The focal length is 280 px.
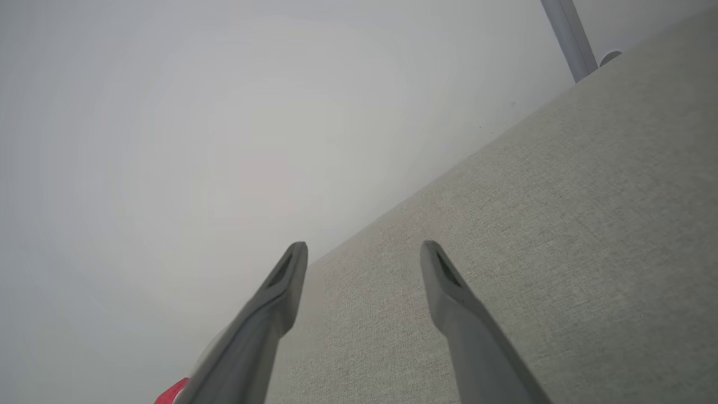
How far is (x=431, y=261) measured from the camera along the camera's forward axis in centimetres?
9.5

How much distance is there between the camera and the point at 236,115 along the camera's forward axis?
1.596 feet

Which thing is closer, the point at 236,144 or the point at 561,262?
the point at 561,262

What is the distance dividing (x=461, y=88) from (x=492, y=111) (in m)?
0.071

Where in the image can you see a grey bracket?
[570, 39]

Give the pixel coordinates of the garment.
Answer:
(170, 391)

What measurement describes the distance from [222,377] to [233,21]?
0.501 metres

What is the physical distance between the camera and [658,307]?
138 millimetres

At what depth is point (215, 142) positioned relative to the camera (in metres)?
0.505

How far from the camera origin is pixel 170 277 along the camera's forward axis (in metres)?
0.620

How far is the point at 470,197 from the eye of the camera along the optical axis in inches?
11.69

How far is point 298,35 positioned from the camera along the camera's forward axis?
1.414 feet

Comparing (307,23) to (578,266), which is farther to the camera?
(307,23)

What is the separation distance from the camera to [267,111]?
1.588ft

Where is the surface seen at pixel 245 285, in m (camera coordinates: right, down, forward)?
(-0.263, 0.197, 0.652)

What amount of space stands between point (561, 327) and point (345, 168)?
0.422m

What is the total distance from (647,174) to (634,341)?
0.393ft

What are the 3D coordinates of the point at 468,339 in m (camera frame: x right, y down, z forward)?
(0.028, 0.035, 0.070)

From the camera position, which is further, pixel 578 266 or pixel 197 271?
pixel 197 271
